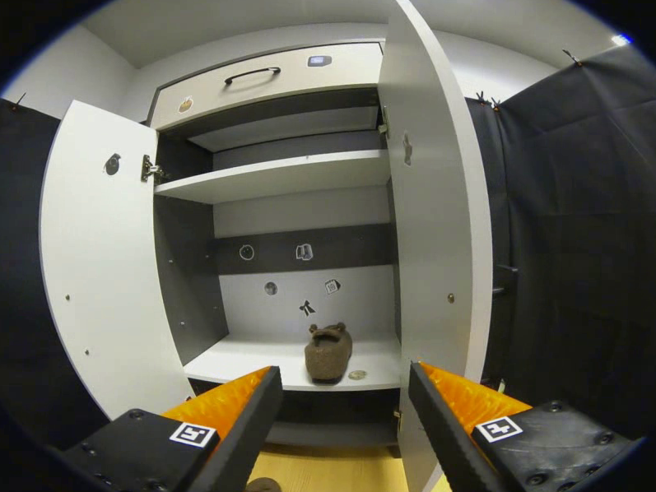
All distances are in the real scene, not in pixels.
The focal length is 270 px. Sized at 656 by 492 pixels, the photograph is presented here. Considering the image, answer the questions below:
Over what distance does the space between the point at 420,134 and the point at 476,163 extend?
9.8 centimetres

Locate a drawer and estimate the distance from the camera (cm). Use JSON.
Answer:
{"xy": [264, 82], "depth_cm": 40.4}

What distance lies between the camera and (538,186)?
80.4 cm

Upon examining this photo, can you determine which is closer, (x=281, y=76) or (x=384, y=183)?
(x=281, y=76)

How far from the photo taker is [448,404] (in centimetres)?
8.6

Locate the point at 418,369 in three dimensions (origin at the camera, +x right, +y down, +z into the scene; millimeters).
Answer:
(50, 78, 126)

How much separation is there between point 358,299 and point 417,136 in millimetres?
543

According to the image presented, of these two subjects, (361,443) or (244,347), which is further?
(244,347)

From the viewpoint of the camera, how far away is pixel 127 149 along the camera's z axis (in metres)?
0.345

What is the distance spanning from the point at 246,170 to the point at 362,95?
0.884ft

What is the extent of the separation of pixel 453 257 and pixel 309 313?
582 millimetres

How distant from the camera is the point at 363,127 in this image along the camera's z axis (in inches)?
24.39

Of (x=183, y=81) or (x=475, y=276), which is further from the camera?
(x=183, y=81)

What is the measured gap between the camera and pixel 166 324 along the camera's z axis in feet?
1.465

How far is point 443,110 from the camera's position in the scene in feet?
0.510

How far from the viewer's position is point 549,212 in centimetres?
75.8

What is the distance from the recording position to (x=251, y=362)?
53.6 centimetres

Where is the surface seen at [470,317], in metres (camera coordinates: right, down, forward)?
(0.094, 0.054, 0.151)

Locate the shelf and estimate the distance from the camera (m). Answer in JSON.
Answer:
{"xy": [248, 362], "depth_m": 0.533}
